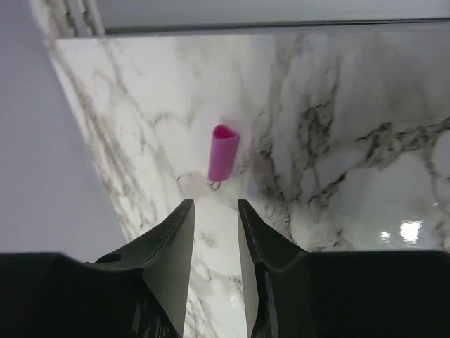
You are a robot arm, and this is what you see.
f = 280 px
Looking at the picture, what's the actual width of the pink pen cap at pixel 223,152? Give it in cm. ~1.3 cm.
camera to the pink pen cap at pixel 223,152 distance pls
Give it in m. ~0.141 m.
